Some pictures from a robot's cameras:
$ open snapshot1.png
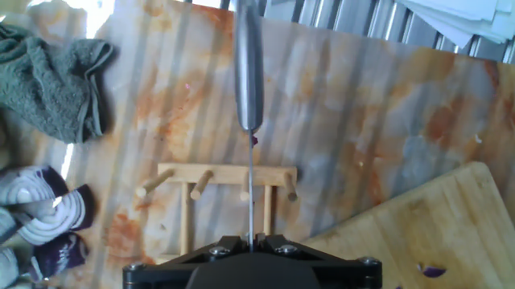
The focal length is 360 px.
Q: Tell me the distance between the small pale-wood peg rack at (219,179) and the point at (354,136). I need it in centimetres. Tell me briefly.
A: Around 16.2 centimeters.
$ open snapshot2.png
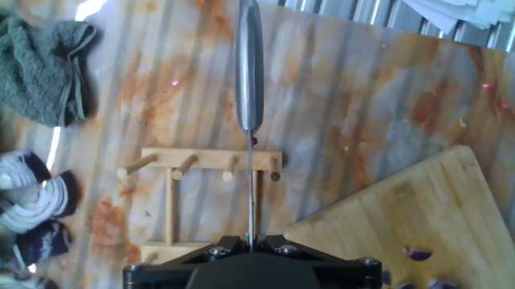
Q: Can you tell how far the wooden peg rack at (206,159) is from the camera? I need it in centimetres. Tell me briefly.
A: 41.2 centimeters, roughly.
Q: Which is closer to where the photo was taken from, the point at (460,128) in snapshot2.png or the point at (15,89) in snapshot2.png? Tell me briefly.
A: The point at (15,89) in snapshot2.png.
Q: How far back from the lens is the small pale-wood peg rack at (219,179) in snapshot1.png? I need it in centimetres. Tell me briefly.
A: 41.6 centimeters or so.
